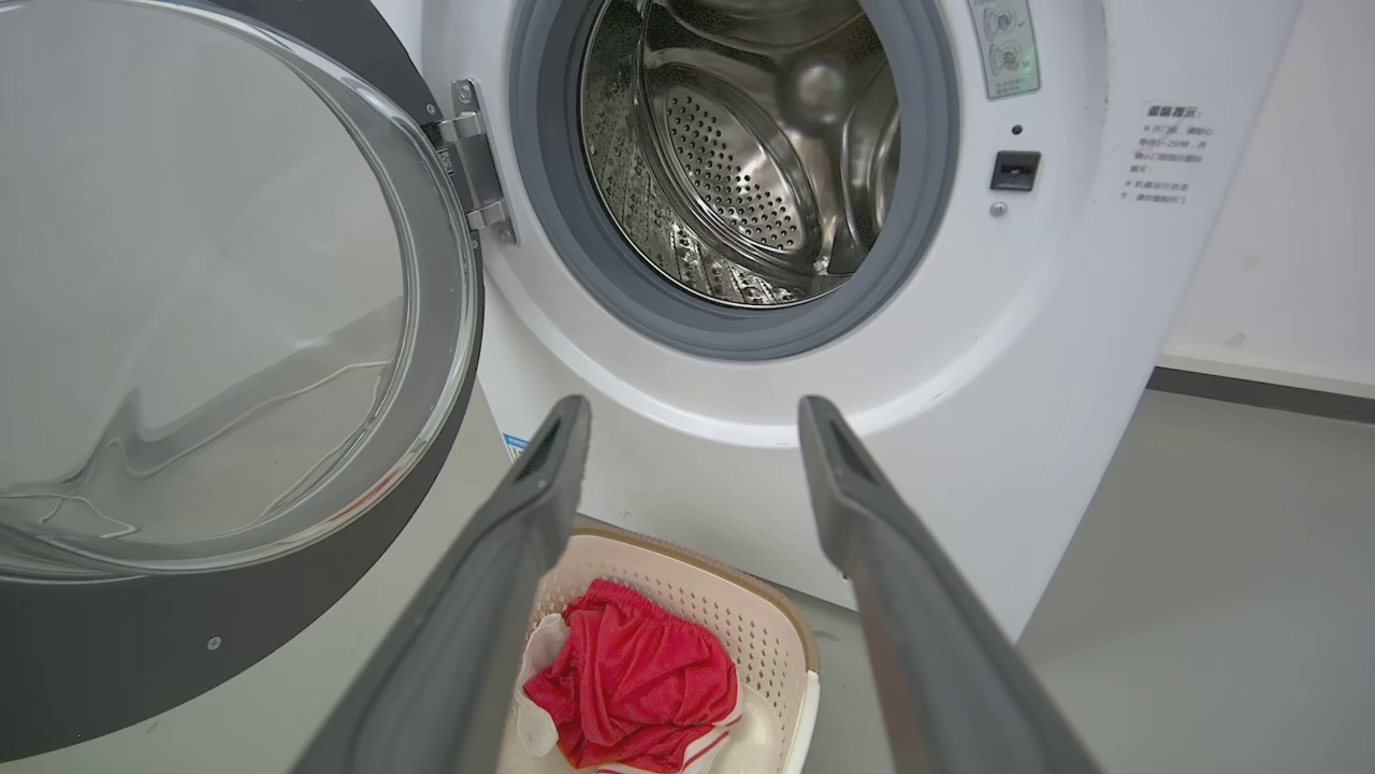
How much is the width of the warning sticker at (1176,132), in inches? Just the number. 1.2
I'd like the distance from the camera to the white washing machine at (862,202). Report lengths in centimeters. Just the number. 72.5
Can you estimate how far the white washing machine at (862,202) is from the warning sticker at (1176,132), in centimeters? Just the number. 49.5
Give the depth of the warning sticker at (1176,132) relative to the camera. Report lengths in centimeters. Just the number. 24.6
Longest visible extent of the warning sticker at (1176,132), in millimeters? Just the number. 47
